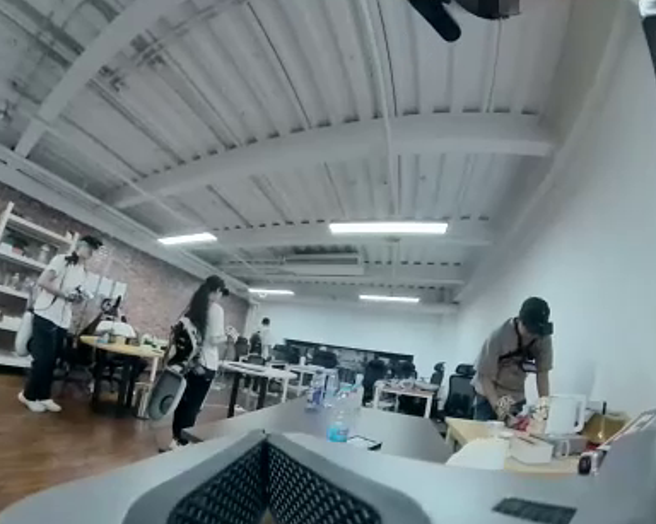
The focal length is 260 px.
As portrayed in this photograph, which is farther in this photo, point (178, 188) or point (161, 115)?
point (178, 188)

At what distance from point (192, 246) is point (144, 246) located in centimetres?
94.0

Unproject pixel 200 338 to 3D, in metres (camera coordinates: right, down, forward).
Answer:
(-0.979, 0.592, 1.772)

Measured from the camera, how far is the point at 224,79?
1.830 meters

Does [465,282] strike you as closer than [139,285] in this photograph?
No

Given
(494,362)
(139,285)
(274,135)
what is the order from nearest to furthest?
(494,362), (274,135), (139,285)

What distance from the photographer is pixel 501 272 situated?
11.591ft

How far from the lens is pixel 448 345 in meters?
4.963

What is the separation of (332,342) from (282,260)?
6.710ft

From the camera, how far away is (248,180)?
316.9 cm

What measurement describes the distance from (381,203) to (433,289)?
2859mm

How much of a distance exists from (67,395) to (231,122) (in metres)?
3.535

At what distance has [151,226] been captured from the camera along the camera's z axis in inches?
170.43

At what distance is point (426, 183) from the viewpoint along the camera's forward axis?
2984 millimetres

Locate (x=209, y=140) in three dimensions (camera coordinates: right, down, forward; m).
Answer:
(-1.204, -1.346, 2.487)

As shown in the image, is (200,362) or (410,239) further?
(410,239)

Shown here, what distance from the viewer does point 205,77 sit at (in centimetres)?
179.1

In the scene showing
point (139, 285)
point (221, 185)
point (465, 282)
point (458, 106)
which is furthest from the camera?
point (465, 282)

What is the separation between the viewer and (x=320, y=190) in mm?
3316

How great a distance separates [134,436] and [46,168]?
421.3 centimetres

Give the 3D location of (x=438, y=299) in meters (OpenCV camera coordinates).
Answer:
(2.333, 0.739, 5.387)

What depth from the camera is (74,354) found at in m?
1.937

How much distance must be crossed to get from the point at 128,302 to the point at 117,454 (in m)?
3.432
